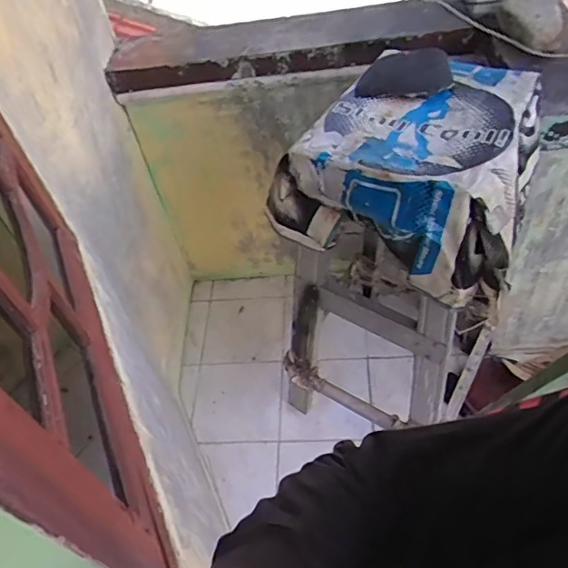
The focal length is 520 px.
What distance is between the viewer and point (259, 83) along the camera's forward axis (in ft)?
4.79

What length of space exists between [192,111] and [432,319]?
0.97m

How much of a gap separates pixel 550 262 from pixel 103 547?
1406 millimetres

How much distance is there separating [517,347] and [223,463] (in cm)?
102.9

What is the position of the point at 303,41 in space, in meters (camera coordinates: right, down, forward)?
(0.055, -0.689, 1.486)

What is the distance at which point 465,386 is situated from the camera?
141.2 cm

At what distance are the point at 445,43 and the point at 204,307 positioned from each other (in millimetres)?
1245

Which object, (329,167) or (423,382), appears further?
(423,382)

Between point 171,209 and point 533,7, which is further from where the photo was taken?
point 171,209

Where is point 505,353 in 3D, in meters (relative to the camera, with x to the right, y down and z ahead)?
(0.744, 0.233, 1.755)

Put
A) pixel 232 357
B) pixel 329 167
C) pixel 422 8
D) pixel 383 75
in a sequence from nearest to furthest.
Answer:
pixel 329 167 < pixel 383 75 < pixel 422 8 < pixel 232 357

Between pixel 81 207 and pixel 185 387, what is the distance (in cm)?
78.3

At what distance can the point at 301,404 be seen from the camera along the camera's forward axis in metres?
1.70

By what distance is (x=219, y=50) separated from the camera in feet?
5.13

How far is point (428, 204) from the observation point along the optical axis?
2.811 ft

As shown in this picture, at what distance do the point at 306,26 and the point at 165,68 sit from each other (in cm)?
40.3

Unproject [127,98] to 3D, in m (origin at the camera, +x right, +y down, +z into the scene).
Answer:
(-0.457, -0.542, 1.529)

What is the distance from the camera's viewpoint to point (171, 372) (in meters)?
1.75

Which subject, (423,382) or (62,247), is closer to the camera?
(62,247)

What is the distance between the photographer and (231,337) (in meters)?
1.92

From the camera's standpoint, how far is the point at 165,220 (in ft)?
6.23

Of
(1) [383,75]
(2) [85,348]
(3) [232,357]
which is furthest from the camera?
(3) [232,357]

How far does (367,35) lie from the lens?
1.62 metres
